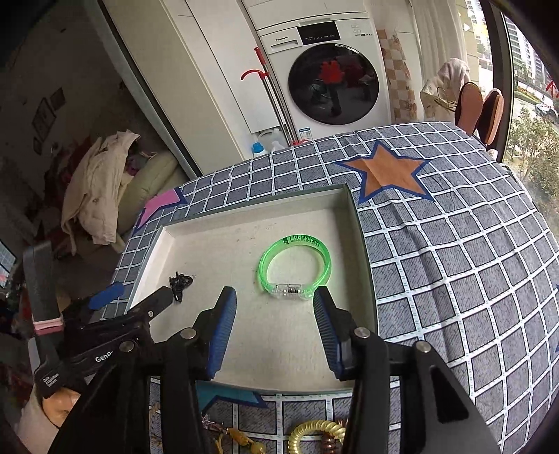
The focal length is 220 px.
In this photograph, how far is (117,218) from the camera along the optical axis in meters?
0.865

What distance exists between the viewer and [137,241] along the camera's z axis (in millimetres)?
398

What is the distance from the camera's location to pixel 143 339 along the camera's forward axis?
0.126 m

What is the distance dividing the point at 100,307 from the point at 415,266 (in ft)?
1.148

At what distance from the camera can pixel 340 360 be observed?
0.067 metres

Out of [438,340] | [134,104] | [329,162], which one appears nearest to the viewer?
[438,340]

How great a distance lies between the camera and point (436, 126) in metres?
0.300

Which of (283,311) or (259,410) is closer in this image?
(259,410)

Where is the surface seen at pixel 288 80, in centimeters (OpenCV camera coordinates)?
(7.5, -83.1, 90.2)

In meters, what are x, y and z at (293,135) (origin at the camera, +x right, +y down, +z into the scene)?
(0.110, -0.576, 1.103)

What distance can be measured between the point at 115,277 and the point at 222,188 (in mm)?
291

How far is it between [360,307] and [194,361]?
0.509 ft

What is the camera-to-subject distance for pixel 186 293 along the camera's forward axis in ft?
0.837

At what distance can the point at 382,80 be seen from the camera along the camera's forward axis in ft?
2.710

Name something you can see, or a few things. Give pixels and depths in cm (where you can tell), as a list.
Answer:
- yellow coil tie (314, 433)
- orange star (388, 171): 27.3 cm
- green translucent bracelet (300, 240)
- clip (180, 281): 25.9 cm

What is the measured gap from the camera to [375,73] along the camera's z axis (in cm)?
79.2

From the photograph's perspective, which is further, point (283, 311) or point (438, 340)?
point (283, 311)

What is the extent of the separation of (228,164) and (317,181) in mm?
873
